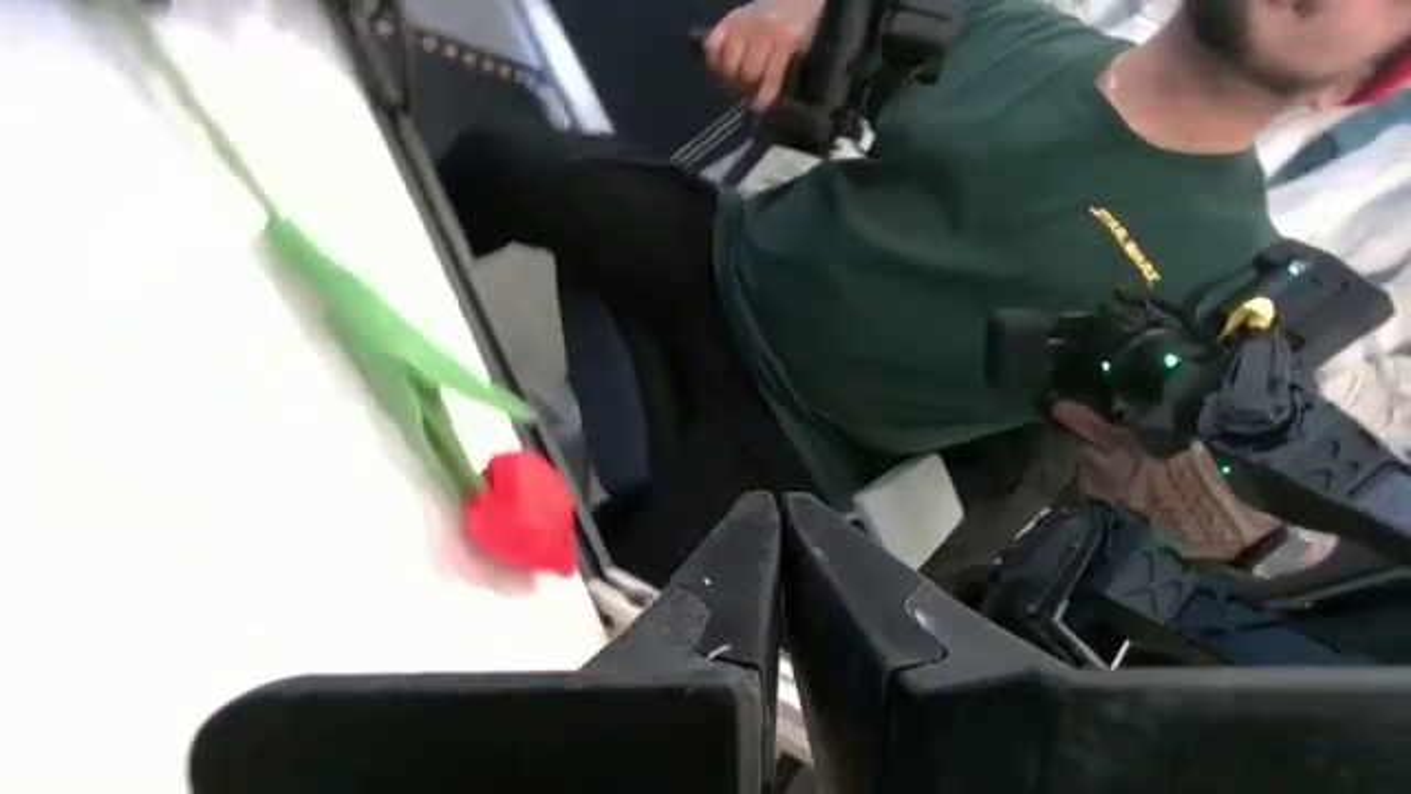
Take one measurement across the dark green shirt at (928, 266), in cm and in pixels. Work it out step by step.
True size ≈ 37.3 cm
Endpoints: (763, 390), (1124, 122)
Size in the image = √((1124 − 763)² + (390 − 122)²) = 450 px
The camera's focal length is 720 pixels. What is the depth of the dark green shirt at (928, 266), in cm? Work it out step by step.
Depth = focal length × true size ÷ size in the image = 720 × 37.3 ÷ 450 = 59.7 cm
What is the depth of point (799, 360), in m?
0.68
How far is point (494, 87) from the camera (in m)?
1.91
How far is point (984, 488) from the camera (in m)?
0.81
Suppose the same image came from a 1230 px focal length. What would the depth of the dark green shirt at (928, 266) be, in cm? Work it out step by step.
Depth = focal length × true size ÷ size in the image = 1230 × 37.3 ÷ 450 = 102.0 cm
